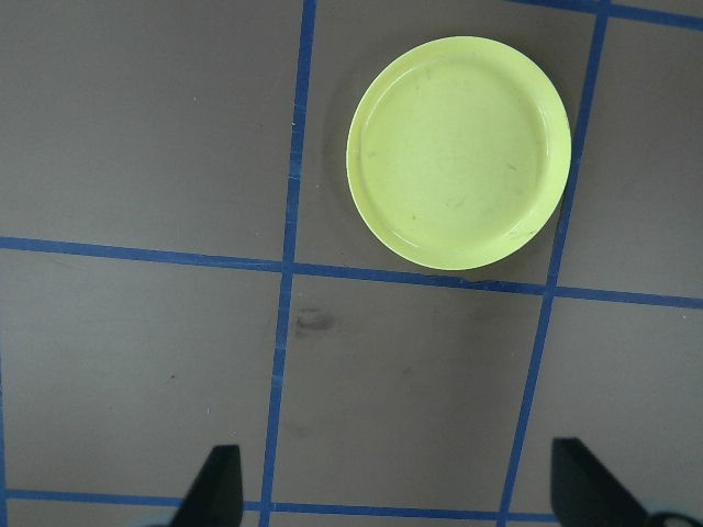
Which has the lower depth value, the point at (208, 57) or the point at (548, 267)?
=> point at (208, 57)
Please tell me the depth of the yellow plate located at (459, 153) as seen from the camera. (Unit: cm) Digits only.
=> 42.4
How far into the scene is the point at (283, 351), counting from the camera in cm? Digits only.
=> 45.6
